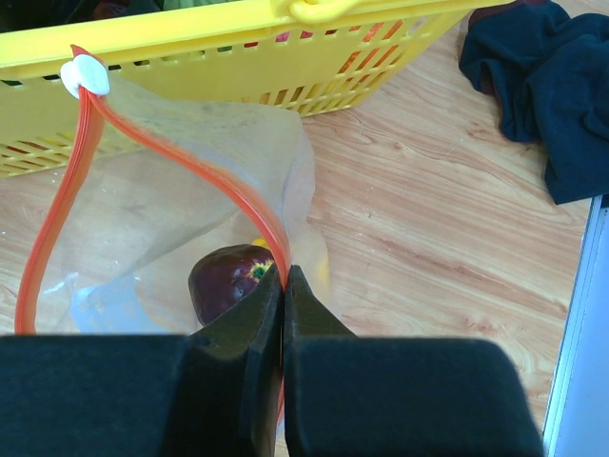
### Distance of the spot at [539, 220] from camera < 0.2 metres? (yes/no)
no

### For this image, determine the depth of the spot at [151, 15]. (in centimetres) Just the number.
16.4

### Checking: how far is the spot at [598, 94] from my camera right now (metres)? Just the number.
0.396

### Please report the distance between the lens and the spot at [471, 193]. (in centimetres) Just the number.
43.6

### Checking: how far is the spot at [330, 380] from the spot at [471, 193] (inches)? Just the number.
17.9

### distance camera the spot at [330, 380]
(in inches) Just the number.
1.2

